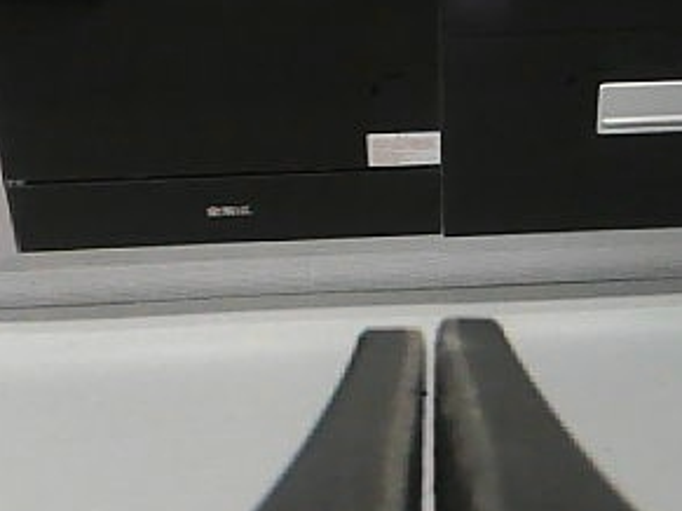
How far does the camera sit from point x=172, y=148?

The z-distance from the camera to point x=172, y=148 is 1.5 m.

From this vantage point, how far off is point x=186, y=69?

The camera is separated from point x=186, y=69 by 1.5 m.

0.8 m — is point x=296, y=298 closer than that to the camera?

no

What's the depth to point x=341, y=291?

The distance from the camera to point x=341, y=291 comes out to 1.7 m.

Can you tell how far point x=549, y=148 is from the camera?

The picture puts point x=549, y=148 at a depth of 1.6 m.

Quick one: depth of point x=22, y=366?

Point x=22, y=366 has a depth from the camera of 1.6 m.

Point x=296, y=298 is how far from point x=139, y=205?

The estimated distance from point x=296, y=298 to point x=139, y=205 is 0.3 m.

